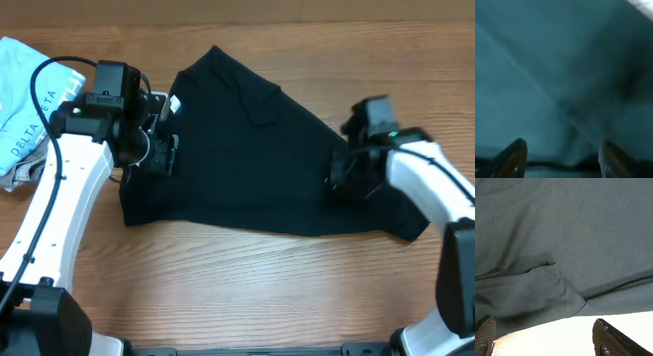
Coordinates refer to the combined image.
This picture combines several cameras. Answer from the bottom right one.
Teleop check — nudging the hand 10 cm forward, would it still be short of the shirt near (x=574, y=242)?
yep
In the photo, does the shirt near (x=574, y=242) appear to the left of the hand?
nope
